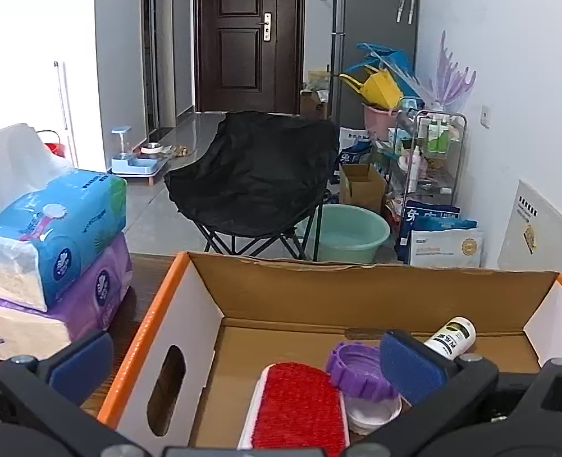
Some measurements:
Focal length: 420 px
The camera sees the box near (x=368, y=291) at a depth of 0.32 meters.
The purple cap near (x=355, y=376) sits 0.25 meters from the camera.
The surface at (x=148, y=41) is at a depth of 3.15 meters.
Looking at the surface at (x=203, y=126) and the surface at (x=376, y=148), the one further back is the surface at (x=203, y=126).
